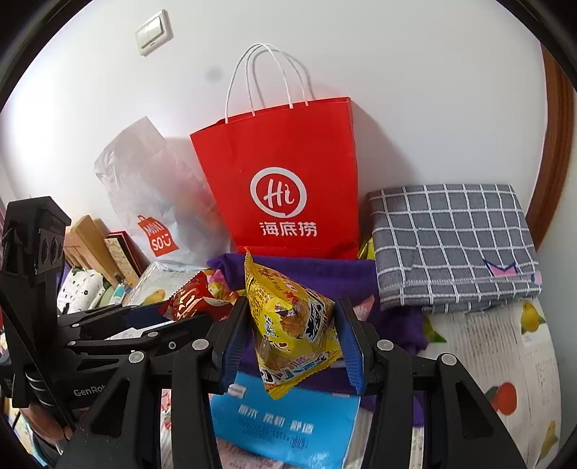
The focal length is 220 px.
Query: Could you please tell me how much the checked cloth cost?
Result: Sorry, I can't tell its price.
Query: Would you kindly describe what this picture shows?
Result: A black gripper holds a shiny yellow packet in front of a red paper bag, a white plastic bag, a purple cloth and a folded grey checked cloth.
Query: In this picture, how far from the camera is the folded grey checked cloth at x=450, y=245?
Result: 29.7 cm
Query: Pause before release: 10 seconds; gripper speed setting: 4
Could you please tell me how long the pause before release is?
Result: The pause before release is 10 seconds.
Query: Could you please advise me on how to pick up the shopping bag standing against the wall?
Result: Lift it gently by its handles.
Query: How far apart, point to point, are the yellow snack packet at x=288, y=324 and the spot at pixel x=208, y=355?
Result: 3.6 cm
